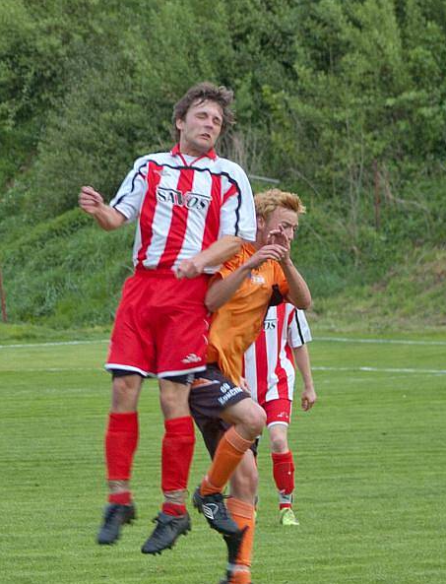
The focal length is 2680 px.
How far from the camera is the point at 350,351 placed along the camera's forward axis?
2054 inches

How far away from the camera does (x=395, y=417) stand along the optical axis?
31828 millimetres

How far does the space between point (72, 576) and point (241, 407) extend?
203 cm

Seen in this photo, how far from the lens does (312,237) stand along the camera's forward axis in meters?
70.1

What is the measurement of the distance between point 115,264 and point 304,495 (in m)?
52.3

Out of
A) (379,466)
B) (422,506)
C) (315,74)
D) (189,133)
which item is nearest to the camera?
(189,133)

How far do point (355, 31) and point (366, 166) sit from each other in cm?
421

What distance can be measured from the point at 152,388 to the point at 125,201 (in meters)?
29.8

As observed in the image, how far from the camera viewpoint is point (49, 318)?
2801 inches

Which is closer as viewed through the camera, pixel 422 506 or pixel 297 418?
pixel 422 506

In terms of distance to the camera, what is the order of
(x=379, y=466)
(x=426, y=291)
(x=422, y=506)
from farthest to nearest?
(x=426, y=291), (x=379, y=466), (x=422, y=506)

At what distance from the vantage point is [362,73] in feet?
246

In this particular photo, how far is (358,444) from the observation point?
2675cm

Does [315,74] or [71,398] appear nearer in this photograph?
[71,398]

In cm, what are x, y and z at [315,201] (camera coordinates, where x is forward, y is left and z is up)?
(7411, -256, 250)

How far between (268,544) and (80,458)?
9017mm

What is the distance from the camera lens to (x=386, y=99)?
73858 millimetres

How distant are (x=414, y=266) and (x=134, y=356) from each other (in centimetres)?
5406

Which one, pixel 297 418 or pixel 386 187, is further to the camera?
pixel 386 187

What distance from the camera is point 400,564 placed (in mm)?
14546

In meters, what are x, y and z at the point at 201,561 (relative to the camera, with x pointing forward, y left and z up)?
(15.45, 0.12, -1.55)

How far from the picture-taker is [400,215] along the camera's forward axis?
69413 millimetres

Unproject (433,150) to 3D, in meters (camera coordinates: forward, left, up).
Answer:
(73.60, -5.78, 3.89)
